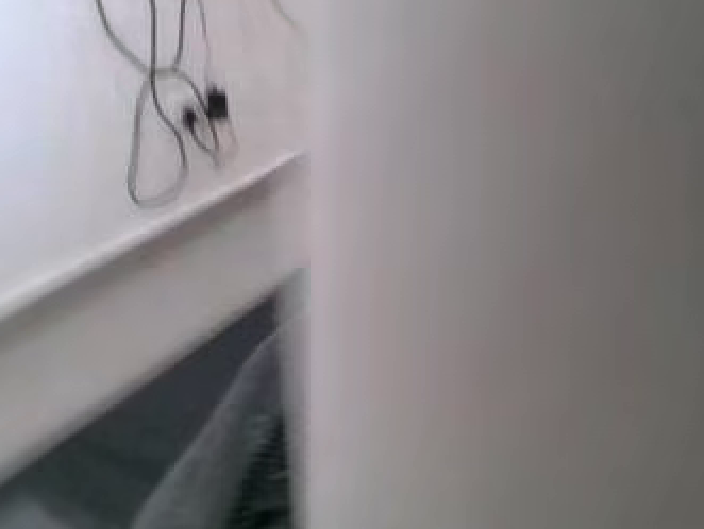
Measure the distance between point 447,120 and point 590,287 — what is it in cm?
1.3

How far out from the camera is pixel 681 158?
0.145 feet

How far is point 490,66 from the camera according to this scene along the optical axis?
1.78 inches

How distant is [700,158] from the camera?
4.4 cm

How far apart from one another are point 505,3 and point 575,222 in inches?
0.49

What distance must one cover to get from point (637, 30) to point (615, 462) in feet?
0.089

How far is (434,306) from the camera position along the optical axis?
2.06 inches

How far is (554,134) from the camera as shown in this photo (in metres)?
0.045

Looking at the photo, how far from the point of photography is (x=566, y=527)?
5.6cm

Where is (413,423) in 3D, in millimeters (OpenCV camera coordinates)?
(4, 10, 56)

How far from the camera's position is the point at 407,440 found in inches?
2.25

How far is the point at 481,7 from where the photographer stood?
44 mm

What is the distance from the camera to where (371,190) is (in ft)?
0.172

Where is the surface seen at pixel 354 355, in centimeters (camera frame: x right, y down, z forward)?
(0.0, 0.6, 5.7)

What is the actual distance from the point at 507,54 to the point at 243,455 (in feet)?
0.142

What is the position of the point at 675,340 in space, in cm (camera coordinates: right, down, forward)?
(1.9, 0.5, 4.9)
